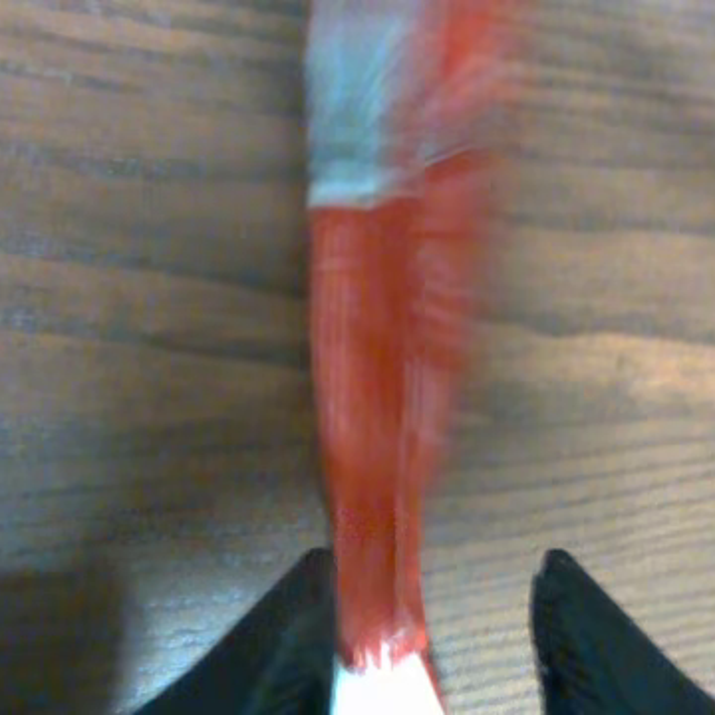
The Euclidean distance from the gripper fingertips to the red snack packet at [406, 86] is 10.2 cm.
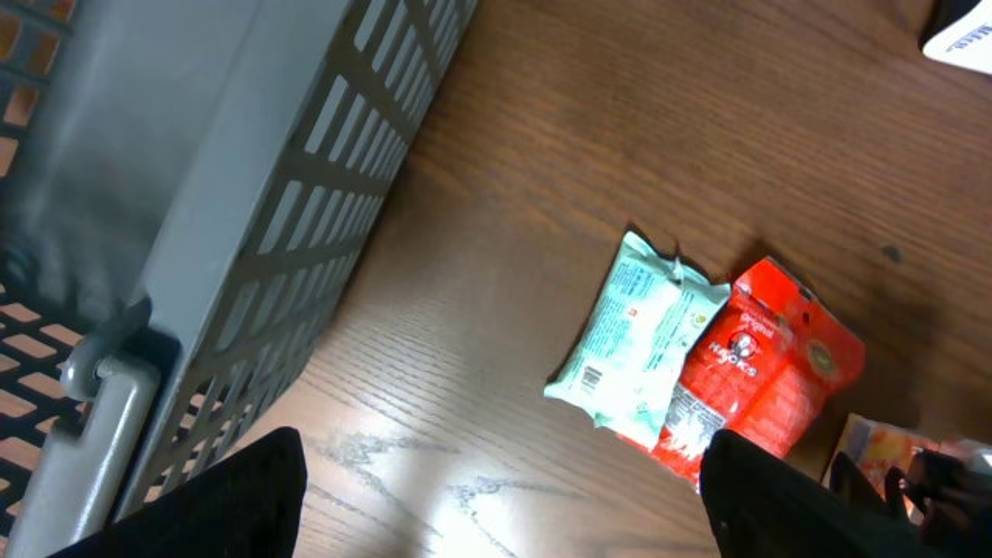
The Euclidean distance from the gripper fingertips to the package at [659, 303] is 27.3 cm.
